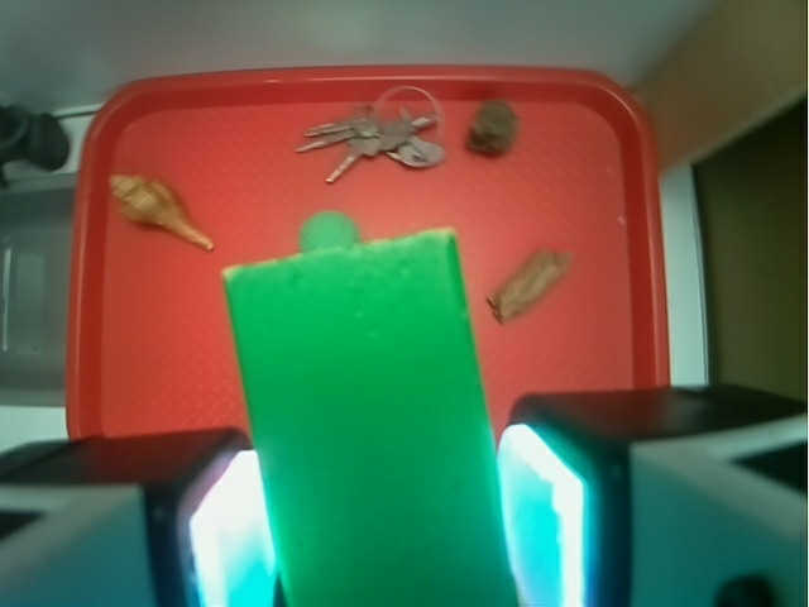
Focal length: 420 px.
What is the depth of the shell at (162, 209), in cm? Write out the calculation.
True size: about 2.5 cm
Opposite edges: (157, 224), (170, 190)
Size in pixels = sqrt((170 - 157)^2 + (224 - 190)^2) = 36 px
Distance from the camera = focal length * true size / size in pixels = 420 * 2.5 / 36 = 29.2 cm
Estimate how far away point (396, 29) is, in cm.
25.4
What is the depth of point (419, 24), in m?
0.250
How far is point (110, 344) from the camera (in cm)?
28.7
